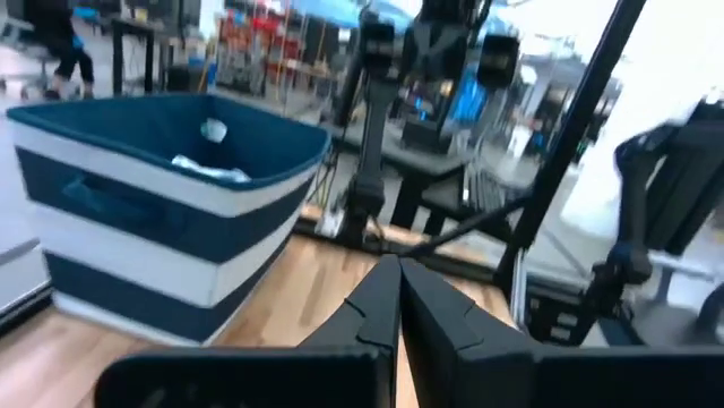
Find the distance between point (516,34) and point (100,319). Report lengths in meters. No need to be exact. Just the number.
0.61
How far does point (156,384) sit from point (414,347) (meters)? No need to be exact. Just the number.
0.06
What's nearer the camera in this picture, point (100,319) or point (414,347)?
point (414,347)
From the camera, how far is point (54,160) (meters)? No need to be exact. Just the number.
0.36
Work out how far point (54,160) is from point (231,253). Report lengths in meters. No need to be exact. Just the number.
0.20
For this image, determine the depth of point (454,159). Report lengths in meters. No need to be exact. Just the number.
1.25
